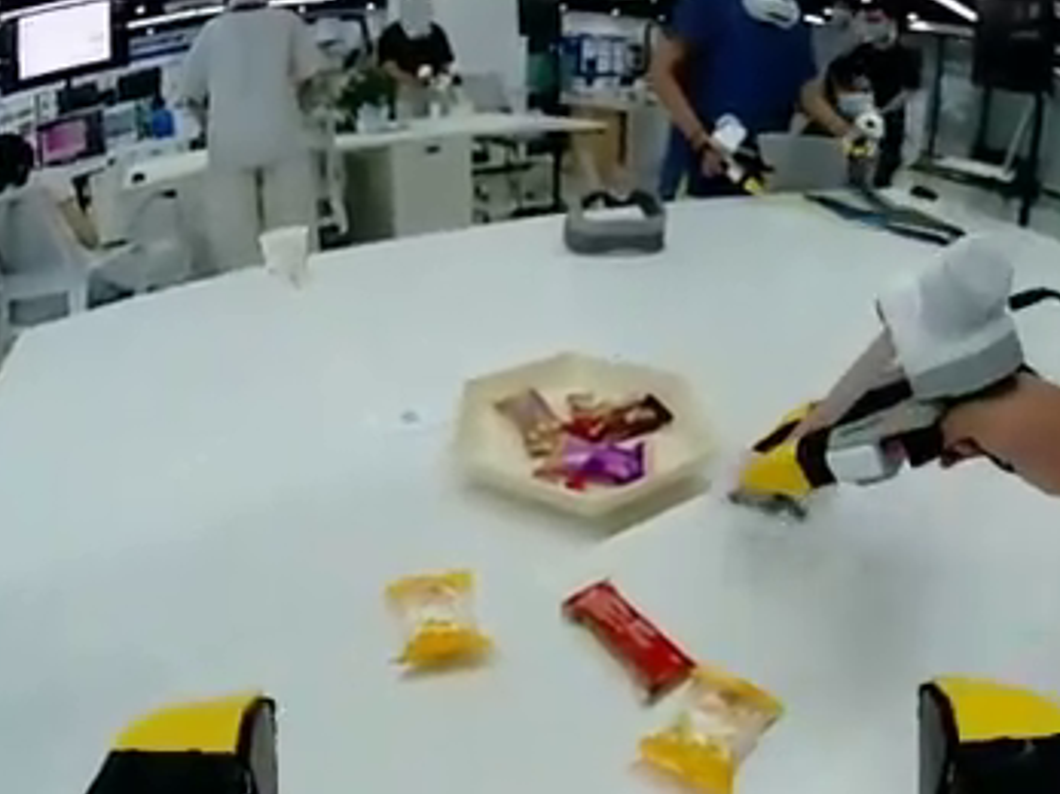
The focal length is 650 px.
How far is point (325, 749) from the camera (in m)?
0.273
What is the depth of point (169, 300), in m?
0.824
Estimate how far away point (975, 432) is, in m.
0.294
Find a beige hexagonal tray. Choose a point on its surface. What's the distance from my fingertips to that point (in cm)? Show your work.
Where the fingertips would meet: pixel (573, 645), depth ≈ 12.4 cm
Beige hexagonal tray: pixel (490, 447), depth ≈ 51.0 cm
Forward = object depth − fingertip depth = 51.0 − 12.4 = 38.6 cm
Right of the fingertips ≈ -7.4 cm
Down from the fingertips ≈ -0.9 cm
Total distance = √(forward² + right² + down²) = √(38.6² + (-7.4)² + (-0.9)²) = 39.3 cm
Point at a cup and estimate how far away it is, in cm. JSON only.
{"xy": [285, 248], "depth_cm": 82.5}
